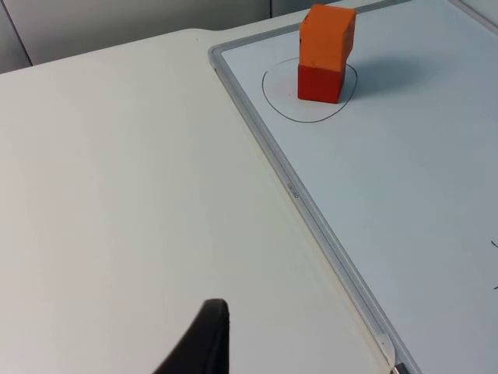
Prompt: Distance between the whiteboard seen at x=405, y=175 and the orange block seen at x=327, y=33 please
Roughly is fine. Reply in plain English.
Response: distance from the whiteboard seen at x=405, y=175 to the orange block seen at x=327, y=33 is roughly 0.17 meters

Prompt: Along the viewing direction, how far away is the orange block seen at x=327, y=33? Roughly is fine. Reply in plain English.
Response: The orange block seen at x=327, y=33 appears at a camera distance of 0.51 meters.

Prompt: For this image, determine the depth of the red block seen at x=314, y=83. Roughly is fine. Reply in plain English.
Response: The red block seen at x=314, y=83 appears at a camera distance of 0.57 meters.

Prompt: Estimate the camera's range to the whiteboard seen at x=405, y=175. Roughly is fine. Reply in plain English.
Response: The camera is separated from the whiteboard seen at x=405, y=175 by 0.51 meters.

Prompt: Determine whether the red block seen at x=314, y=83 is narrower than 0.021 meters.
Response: no

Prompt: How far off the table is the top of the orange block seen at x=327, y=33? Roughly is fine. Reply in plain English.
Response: The top of the orange block seen at x=327, y=33 is 0.11 meters above the table.

